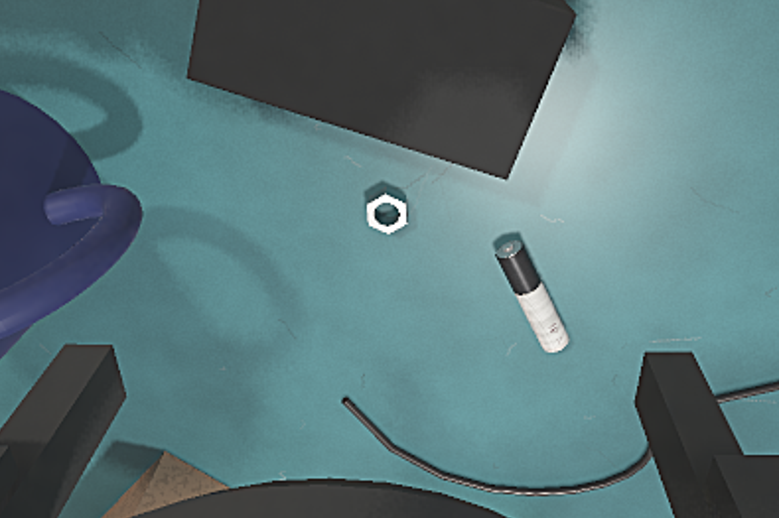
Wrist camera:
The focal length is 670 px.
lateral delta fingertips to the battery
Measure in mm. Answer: Right by 43 mm
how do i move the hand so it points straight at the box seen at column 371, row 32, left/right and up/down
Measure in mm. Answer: Left by 6 mm / up by 46 mm
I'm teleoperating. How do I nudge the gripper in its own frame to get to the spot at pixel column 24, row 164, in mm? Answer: Left by 110 mm / up by 6 mm / forward by 80 mm
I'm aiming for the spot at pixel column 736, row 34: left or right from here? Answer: Right
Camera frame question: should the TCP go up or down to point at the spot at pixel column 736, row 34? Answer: Up
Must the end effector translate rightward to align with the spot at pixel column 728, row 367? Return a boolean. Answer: True
